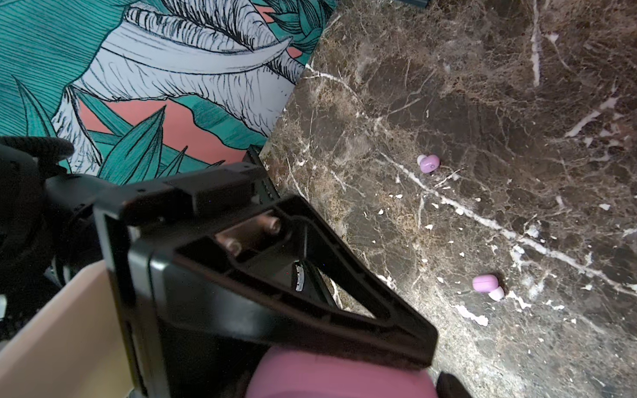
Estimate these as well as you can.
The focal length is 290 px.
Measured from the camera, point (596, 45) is 9 inches away.
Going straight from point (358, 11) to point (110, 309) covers 20 inches.
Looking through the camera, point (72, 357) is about 3 inches away.
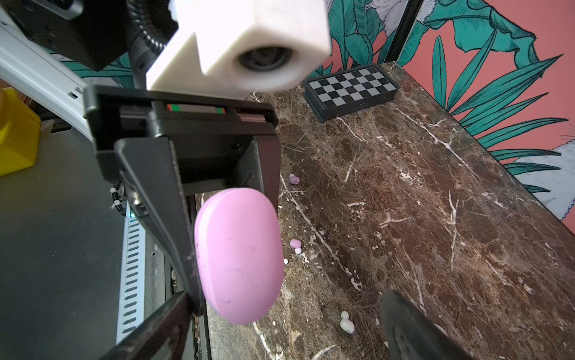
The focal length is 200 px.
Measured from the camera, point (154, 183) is 3 inches away.
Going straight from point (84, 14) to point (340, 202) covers 16 inches.
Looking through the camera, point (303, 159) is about 19 inches away.
